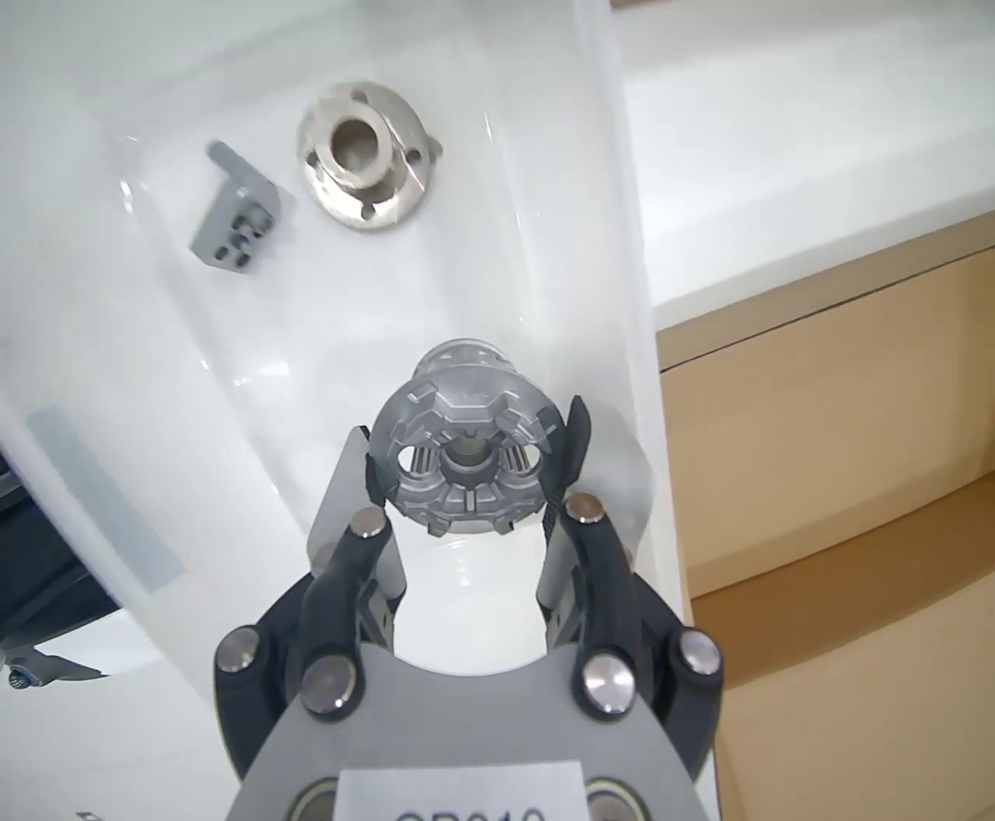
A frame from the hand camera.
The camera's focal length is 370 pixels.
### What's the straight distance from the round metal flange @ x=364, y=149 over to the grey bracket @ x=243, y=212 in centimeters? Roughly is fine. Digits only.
6

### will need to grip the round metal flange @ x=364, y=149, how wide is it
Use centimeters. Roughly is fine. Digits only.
6

